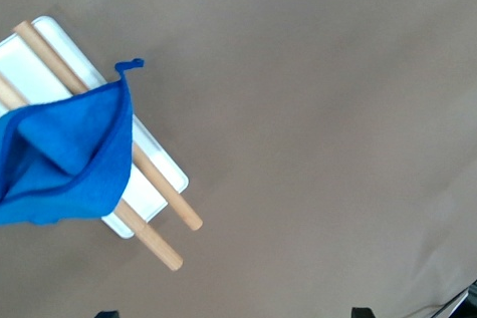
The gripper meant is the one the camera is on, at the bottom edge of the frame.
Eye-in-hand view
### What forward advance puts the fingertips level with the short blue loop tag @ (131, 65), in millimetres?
276 mm along the approach axis.

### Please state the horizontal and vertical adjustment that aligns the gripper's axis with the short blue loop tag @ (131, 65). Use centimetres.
It's 13.4 cm left and 15.2 cm up.

